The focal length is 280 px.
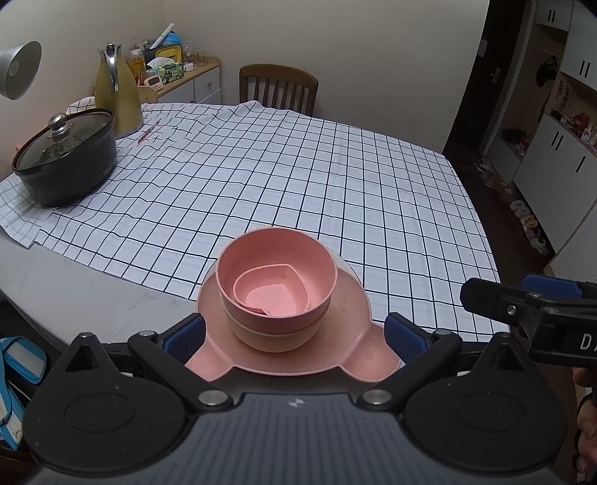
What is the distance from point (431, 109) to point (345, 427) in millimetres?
1579

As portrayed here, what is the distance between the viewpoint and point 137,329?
31.0cm

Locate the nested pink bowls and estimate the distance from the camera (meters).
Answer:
[274,283], 0.296 meters

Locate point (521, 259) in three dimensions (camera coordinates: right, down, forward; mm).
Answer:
(1740, 84, 1622)

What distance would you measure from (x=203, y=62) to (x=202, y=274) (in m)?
1.355

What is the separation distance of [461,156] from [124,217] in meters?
3.211

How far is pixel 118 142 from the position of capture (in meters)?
0.627

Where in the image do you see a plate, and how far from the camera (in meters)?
(343, 328), 0.307 meters

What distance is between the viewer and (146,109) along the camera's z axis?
30.87 inches

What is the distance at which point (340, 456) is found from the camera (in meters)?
0.042

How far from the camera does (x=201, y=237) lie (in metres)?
0.428

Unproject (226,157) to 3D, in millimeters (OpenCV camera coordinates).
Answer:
(-156, -206, 596)

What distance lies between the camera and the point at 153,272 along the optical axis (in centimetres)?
37.1

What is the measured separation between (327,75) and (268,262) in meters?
1.301

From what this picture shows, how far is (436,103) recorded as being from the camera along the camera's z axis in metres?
1.192

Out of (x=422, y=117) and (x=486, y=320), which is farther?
(x=422, y=117)

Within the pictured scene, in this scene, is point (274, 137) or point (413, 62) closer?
point (274, 137)

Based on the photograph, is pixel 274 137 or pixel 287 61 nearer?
pixel 274 137

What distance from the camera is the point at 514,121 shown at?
2163mm
